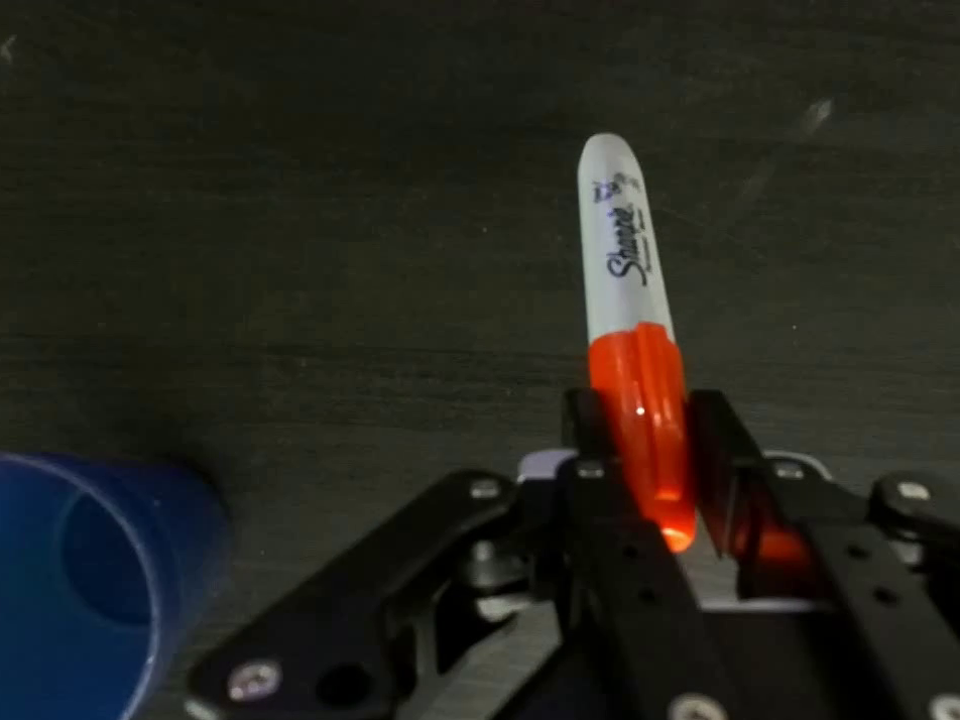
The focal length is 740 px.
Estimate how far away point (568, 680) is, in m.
0.085
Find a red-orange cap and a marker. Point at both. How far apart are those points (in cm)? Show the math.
Red-orange cap: at (624, 373), depth ≈ 16.8 cm
Marker: at (630, 313), depth ≈ 17.8 cm
Difference in the image plane ≈ 1.5 cm
Depth difference = 17.8 − 16.8 = 1.0 cm
Distance = √(difference in the image plane² + depth difference²) = √(1.5² + 1.0²) = 1.8 cm
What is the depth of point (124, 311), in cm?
24.5
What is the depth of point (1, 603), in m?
0.212
